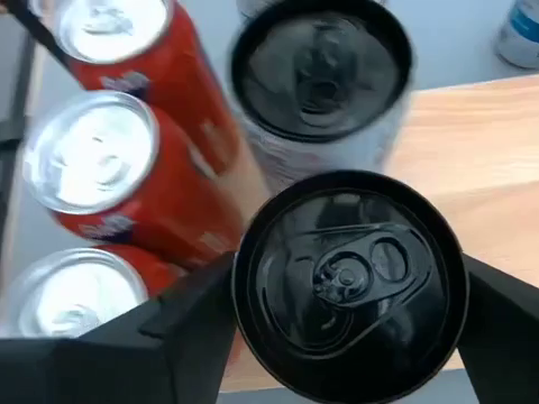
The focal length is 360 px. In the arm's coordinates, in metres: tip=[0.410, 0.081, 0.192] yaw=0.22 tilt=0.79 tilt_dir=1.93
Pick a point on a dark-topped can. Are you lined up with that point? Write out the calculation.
Dark-topped can: pixel (348, 279)
Going straight down, the gripper lands at: (330, 265)
Offset right in the image ≈ 0.005 m
Offset up in the image ≈ -0.009 m
Image right, in the arm's axes = (cos(yaw), sin(yaw)) = (cos(0.22), sin(0.22)) = (0.976, 0.218)
Image up, in the arm's axes = (-sin(yaw), cos(yaw)) = (-0.218, 0.976)
Move = offset right * image right + offset up * image up = 0.005 * (0.976, 0.218) + (-0.009) * (-0.218, 0.976) = (0.007, -0.008) m
Goal = tip + move = (0.410, 0.081) + (0.007, -0.008) = (0.417, 0.073) m
Length of the move = sqrt(0.007^2 + (-0.008)^2) = 0.011 m
Lined up (within 0.02 m)? 0.011 < 0.02, so yes
